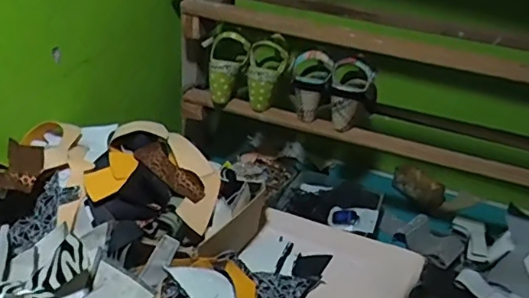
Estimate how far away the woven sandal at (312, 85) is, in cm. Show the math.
Edges: (323, 51), (298, 118)
Actual size ≈ 13.9 cm
Size in the image = √((323 - 298)² + (118 - 51)²) = 72 px
Focal length ≈ 550 px
Distance = focal length × actual size / size in the image = 550 × 13.9 / 72 = 106.2 cm
